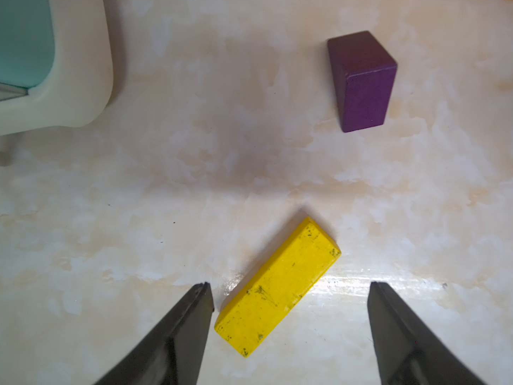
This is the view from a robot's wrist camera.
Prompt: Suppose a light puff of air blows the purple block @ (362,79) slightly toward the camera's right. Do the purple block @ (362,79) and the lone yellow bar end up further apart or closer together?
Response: further apart

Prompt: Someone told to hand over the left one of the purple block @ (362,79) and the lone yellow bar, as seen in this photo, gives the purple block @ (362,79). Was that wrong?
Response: yes

